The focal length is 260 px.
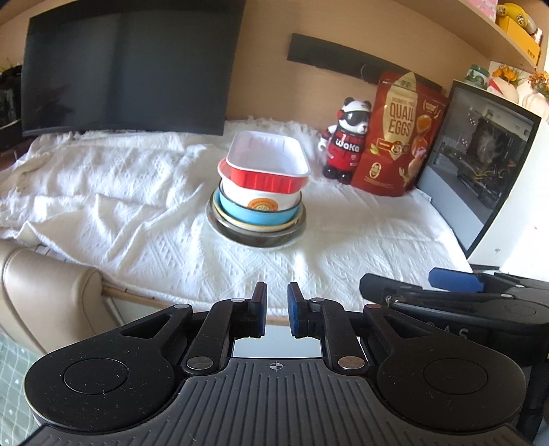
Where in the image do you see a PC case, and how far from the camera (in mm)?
(480, 161), 493 mm

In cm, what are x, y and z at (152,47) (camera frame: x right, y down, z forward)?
(-31.1, -45.6, 47.6)

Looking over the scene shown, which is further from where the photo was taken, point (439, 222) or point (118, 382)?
point (439, 222)

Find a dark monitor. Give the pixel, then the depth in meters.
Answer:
(130, 65), 0.494 meters

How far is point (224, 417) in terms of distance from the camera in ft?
0.137

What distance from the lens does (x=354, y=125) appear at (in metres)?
0.593

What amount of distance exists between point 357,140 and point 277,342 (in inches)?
20.65

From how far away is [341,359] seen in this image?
0.061m

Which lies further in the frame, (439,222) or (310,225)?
(439,222)

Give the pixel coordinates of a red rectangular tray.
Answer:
[269, 161]

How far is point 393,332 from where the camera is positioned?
0.071m

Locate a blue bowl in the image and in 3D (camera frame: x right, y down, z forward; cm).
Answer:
[256, 216], at (-2.8, -1.4, 38.8)

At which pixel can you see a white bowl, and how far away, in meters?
[260,199], 0.367 meters

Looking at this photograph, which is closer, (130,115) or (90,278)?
(90,278)

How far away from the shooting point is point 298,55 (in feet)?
1.935

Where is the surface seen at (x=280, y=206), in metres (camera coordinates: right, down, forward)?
(0.008, -0.031, 0.384)

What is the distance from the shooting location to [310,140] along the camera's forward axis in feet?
2.375

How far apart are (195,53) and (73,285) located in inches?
22.11

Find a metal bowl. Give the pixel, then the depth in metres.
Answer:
[257, 237], 0.405 metres

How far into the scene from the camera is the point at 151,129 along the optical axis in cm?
60.0

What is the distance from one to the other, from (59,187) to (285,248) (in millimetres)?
564

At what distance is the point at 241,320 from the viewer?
9.8 centimetres

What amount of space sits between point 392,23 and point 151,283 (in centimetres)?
85.6
